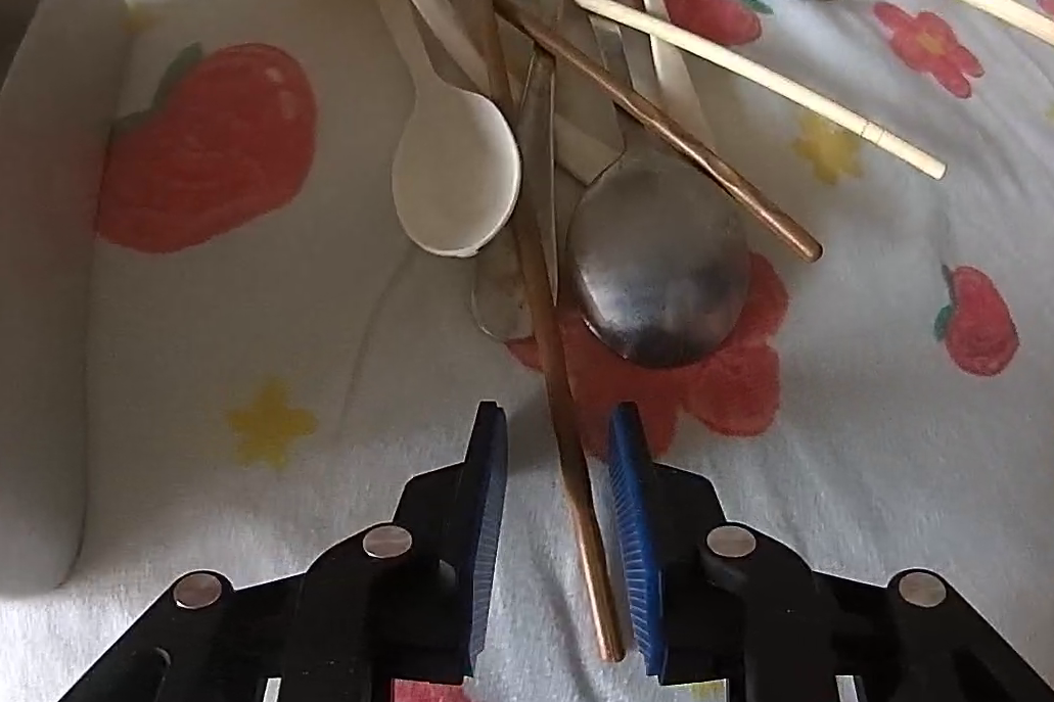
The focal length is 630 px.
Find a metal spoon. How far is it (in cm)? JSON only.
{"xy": [658, 277], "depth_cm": 14.0}
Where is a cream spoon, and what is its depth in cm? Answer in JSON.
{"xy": [449, 175], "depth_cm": 14.9}
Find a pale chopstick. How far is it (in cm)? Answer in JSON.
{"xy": [755, 78], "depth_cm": 17.6}
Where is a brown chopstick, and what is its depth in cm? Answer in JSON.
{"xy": [561, 379], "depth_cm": 13.5}
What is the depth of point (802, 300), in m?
0.15
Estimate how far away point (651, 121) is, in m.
0.16
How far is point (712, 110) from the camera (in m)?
0.18
